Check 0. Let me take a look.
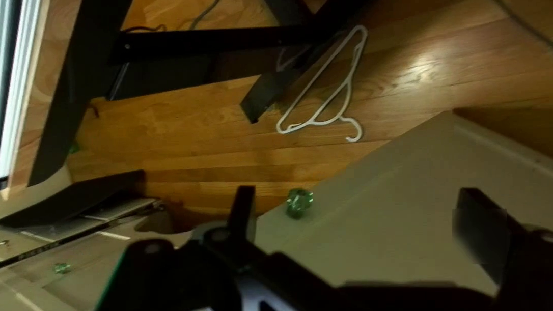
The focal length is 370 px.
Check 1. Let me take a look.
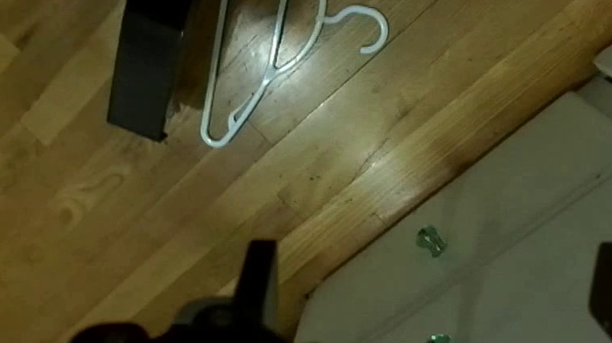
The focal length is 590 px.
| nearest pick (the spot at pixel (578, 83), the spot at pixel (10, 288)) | the spot at pixel (578, 83) |
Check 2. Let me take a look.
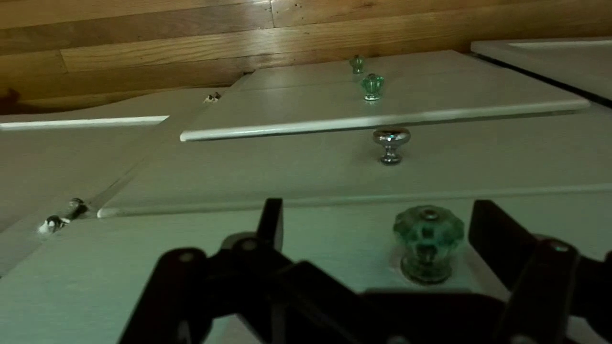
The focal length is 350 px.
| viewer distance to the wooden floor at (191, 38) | 84.3 centimeters |
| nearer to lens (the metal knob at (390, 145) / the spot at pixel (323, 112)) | the metal knob at (390, 145) |
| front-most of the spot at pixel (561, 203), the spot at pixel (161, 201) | the spot at pixel (561, 203) |
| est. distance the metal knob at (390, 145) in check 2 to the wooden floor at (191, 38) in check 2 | 72.3 centimeters |
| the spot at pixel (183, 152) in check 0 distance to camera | 164.3 centimeters |
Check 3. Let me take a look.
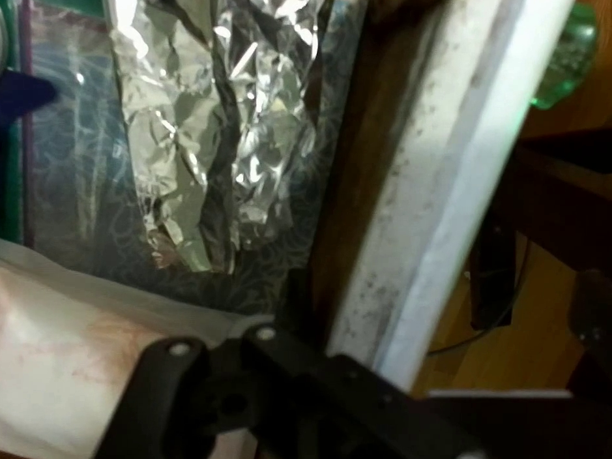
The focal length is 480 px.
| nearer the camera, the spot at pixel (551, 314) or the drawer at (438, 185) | the drawer at (438, 185) |
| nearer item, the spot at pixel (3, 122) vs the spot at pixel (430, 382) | the spot at pixel (3, 122) |
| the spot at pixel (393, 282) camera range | 12.0 centimeters |
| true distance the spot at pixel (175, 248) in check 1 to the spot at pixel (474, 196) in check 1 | 48.4 centimeters |
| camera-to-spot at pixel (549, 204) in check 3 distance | 53.0 centimeters |
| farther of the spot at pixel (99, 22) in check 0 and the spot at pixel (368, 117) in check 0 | the spot at pixel (368, 117) in check 0 |
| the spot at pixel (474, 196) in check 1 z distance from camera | 70.4 centimeters |
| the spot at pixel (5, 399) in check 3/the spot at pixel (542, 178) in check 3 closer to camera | the spot at pixel (5, 399) in check 3 |
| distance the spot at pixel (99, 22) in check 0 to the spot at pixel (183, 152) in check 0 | 125.7 centimeters |
